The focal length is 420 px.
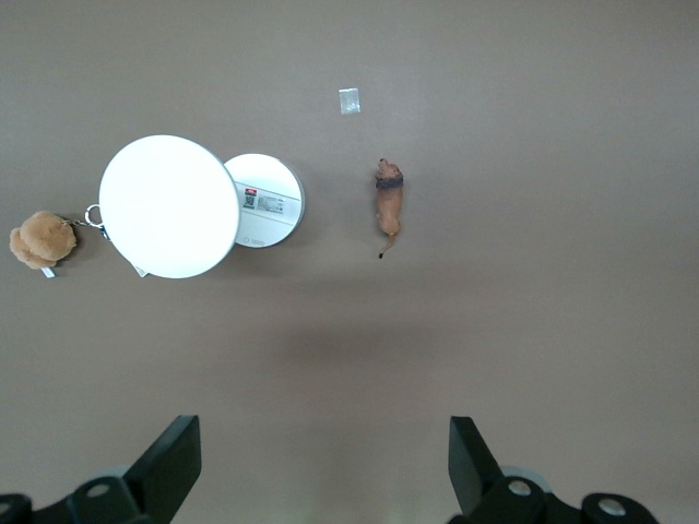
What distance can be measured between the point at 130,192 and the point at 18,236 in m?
0.33

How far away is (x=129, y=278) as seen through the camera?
588 mm

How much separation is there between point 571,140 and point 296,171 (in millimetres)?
360

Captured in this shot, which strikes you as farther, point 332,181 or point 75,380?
point 75,380

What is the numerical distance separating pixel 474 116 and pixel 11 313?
2.286 feet

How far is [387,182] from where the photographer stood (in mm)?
492

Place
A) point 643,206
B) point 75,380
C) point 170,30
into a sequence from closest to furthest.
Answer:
point 170,30
point 643,206
point 75,380

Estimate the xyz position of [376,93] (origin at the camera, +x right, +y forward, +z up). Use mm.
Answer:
(29, 535, 220)

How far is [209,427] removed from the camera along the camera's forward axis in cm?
63.3

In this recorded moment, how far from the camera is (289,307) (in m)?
0.59

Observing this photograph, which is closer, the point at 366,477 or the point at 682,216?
the point at 682,216

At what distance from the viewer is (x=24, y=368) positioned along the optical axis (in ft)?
2.02

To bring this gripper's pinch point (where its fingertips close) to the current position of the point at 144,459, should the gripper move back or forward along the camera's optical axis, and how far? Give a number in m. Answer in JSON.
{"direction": "back", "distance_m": 0.045}

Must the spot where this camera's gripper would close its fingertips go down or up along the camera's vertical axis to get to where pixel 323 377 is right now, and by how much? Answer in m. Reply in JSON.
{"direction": "down", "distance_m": 0.098}

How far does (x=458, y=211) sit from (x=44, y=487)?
29.77 inches

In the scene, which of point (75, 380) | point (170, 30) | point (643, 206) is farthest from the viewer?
point (75, 380)

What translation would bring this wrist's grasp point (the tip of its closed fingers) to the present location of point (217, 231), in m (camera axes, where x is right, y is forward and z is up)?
(-0.100, 0.182, 0.091)

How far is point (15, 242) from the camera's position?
545mm

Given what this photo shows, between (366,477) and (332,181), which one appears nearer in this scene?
(332,181)

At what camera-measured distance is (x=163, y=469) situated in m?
0.12

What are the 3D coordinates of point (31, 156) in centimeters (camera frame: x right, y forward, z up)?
(-42.6, 55.5, 14.6)

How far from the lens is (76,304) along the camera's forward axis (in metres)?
0.60

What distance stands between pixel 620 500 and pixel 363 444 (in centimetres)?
58.4

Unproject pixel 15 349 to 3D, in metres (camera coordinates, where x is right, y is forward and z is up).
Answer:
(-0.491, 0.611, -0.121)

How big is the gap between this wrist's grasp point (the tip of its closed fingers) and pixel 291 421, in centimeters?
50.2

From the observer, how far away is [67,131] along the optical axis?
0.55m

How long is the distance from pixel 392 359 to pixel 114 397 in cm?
41.7
